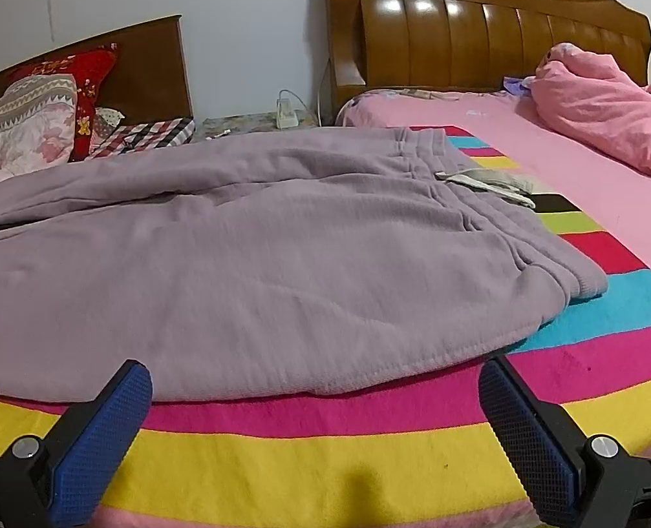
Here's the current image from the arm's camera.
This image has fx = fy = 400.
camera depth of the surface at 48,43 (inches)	50.7
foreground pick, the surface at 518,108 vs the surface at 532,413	surface at 532,413
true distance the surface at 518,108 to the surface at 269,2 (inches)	41.3
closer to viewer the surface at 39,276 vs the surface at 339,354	surface at 339,354
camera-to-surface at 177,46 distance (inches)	55.0
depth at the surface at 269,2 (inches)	53.7
